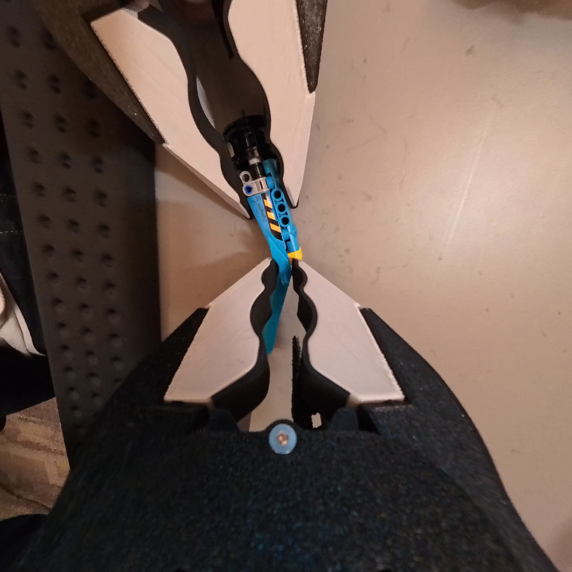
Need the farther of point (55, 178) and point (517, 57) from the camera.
Point (55, 178) is deeper.
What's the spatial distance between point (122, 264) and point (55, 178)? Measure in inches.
Close to 2.7 inches.
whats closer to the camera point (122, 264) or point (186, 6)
Point (186, 6), by the look of it.
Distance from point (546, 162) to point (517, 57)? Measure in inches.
Close to 2.4 inches.
